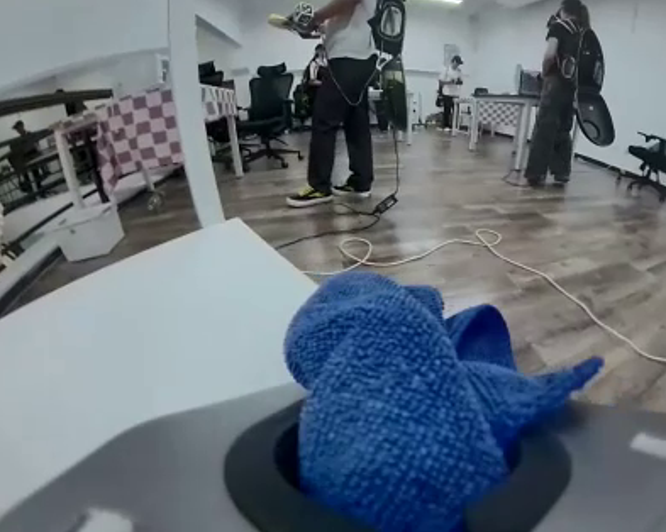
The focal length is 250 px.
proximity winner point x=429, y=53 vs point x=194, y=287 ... point x=194, y=287
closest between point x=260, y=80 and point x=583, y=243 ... point x=583, y=243
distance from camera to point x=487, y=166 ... 210 cm
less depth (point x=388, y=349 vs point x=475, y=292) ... point x=388, y=349
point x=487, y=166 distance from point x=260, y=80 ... 265 cm
